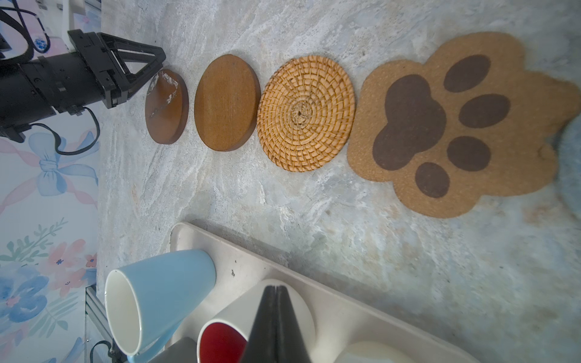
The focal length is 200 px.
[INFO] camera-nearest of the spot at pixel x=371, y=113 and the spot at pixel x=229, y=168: The spot at pixel x=371, y=113.
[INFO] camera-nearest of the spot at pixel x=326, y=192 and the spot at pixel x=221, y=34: The spot at pixel x=326, y=192.
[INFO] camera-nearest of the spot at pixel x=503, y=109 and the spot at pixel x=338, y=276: The spot at pixel x=503, y=109.
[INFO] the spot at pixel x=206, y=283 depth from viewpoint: 0.270 m.
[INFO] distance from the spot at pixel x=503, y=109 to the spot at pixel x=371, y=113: 0.077 m.
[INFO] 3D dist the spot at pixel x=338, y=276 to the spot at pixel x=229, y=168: 0.174 m.
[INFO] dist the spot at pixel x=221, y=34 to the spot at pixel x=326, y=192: 0.236 m.
